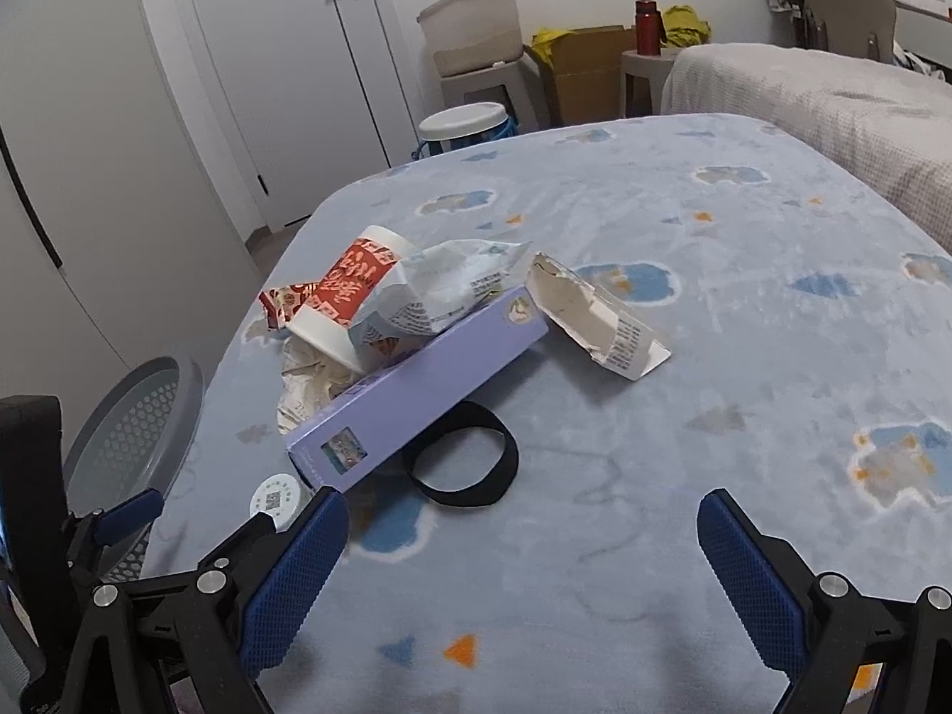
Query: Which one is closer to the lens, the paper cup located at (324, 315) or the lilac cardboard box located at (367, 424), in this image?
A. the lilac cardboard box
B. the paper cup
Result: A. the lilac cardboard box
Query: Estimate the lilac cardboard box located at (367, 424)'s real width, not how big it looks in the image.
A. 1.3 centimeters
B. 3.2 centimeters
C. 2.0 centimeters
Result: B. 3.2 centimeters
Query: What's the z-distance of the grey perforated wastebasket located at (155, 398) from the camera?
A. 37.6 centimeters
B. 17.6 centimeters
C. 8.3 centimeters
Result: A. 37.6 centimeters
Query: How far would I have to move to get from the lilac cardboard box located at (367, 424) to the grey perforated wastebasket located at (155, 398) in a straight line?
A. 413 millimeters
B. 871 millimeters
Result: A. 413 millimeters
